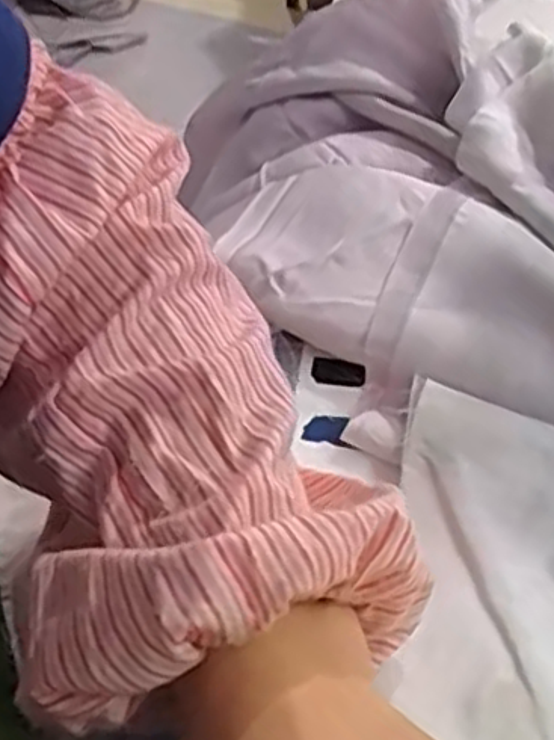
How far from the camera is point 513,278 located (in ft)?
1.28

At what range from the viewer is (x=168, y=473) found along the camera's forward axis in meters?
0.28

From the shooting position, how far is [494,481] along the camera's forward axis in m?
0.34

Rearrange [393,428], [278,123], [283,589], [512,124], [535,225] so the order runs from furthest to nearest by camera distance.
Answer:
[278,123]
[512,124]
[535,225]
[393,428]
[283,589]

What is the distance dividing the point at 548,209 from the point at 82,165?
0.732 ft

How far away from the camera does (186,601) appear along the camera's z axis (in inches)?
8.86

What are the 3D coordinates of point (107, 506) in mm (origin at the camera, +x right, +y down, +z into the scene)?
(-53, 44, 288)

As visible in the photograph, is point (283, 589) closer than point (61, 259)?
Yes

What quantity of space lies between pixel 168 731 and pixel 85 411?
10.7 cm

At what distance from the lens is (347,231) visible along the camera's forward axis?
0.43 metres

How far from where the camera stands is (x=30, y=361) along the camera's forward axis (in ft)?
1.07

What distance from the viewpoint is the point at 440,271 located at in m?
0.41

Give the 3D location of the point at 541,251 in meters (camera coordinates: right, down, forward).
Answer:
(0.121, -0.054, 0.403)

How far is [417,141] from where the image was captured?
513mm

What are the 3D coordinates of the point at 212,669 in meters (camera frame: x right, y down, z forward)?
(-0.018, 0.084, 0.245)

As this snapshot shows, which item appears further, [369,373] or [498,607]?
[369,373]

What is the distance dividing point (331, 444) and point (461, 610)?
0.308ft

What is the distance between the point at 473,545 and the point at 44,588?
152mm

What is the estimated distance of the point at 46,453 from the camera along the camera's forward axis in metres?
0.30

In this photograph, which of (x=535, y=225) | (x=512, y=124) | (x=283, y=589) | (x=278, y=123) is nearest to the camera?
(x=283, y=589)

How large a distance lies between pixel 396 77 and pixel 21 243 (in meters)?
0.32

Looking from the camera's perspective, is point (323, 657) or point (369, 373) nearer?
point (323, 657)

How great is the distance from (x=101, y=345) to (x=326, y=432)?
0.11 meters
